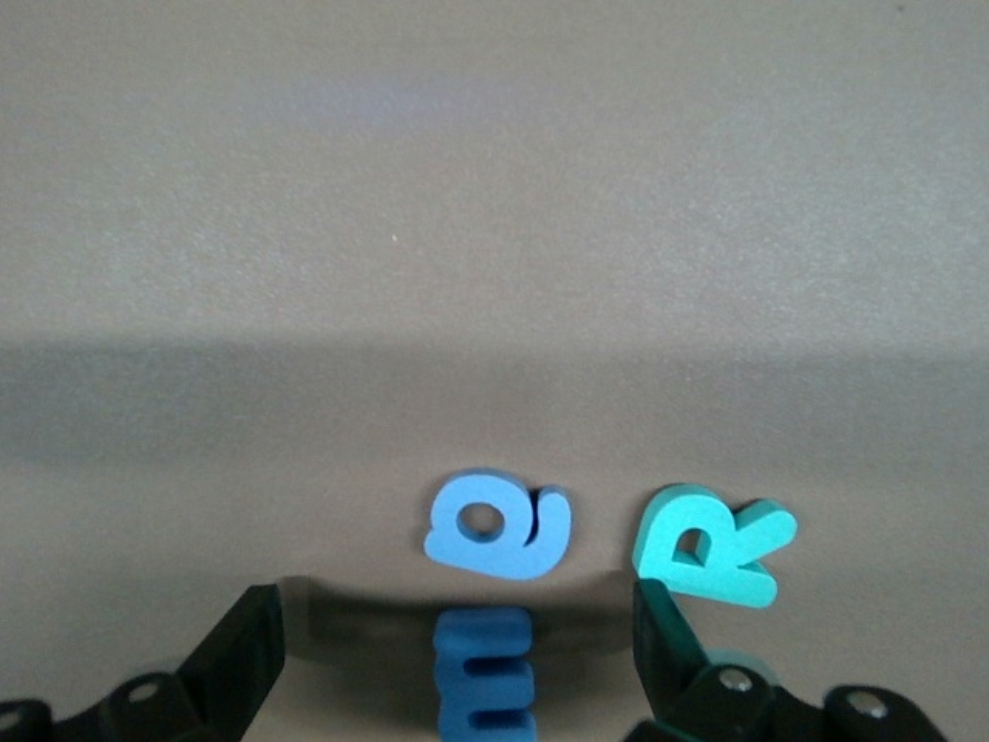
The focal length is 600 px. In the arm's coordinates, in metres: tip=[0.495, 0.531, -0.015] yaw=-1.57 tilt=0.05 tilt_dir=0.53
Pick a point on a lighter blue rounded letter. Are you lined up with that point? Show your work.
Lighter blue rounded letter: pixel (499, 526)
Where the gripper would land: (458, 591)
Offset right in the picture: about 0.012 m
Offset up in the picture: about 0.024 m
Picture right, in the arm's axes = (cos(yaw), sin(yaw)) = (cos(-1.57), sin(-1.57)) = (0.001, -1.000)
Picture up, in the arm's axes = (-sin(yaw), cos(yaw)) = (1.000, 0.001)
Move = offset right * picture right + offset up * picture up = 0.012 * (0.001, -1.000) + 0.024 * (1.000, 0.001) = (0.024, -0.012) m
New position = tip + move = (0.495, 0.531) + (0.024, -0.012) = (0.519, 0.519) m
Distance to move = sqrt(0.024^2 + (-0.012)^2) = 0.027 m
Lined up (within 0.02 m)? 0.027 >= 0.02, so no
